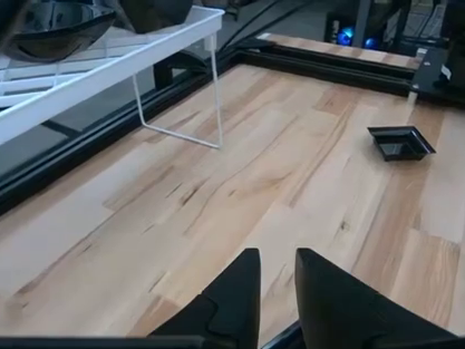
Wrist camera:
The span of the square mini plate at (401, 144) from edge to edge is 0.061 meters.
